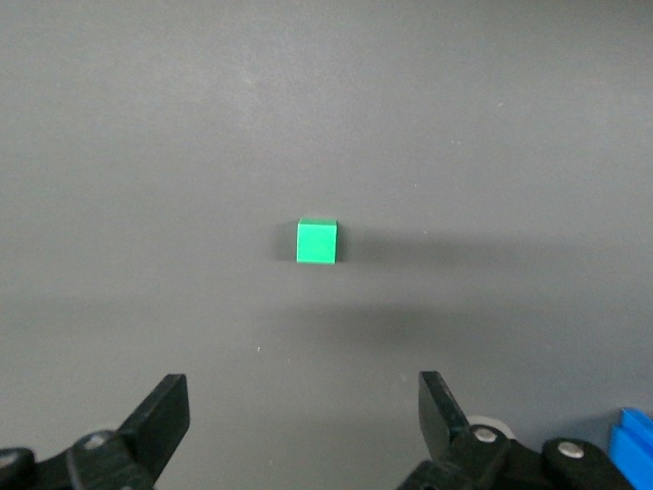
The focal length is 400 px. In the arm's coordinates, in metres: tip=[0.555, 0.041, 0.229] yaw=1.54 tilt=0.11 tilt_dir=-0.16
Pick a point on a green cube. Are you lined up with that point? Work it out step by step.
Green cube: pixel (316, 234)
Where the gripper would land: (322, 264)
Gap right in the picture ≈ -0.003 m
Gap up in the picture ≈ 0.036 m
Picture right, in the arm's axes = (cos(yaw), sin(yaw)) = (cos(1.54), sin(1.54)) = (0.031, 1.000)
Picture up, in the arm's axes = (-sin(yaw), cos(yaw)) = (-1.000, 0.031)
Move = gap right · picture right + gap up · picture up = -0.003 · (0.031, 1.000) + 0.036 · (-1.000, 0.031) = (-0.036, -0.002) m
New position = tip + move = (0.555, 0.041) + (-0.036, -0.002) = (0.519, 0.039) m
Length of the move = √((-0.036)² + (-0.002)²) = 0.036 m
Lined up (within 0.02 m)? 0.036 ≥ 0.02, so no
